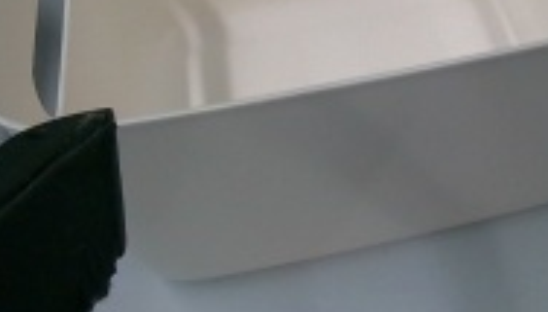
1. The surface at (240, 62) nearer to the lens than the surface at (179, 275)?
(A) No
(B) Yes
(A)
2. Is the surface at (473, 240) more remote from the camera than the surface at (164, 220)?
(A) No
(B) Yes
(B)
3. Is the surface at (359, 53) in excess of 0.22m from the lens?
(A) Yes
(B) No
(A)
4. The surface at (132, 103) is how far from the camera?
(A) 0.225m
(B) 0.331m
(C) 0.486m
(B)
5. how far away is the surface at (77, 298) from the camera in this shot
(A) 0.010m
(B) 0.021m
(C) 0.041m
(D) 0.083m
(D)
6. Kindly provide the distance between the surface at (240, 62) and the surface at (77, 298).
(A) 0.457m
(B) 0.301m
(B)
